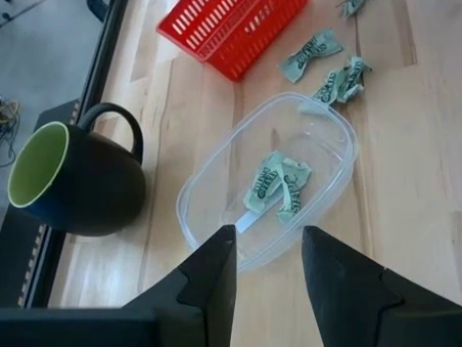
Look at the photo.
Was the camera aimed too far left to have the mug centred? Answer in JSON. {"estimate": "no"}
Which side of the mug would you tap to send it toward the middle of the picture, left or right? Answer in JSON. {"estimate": "left"}
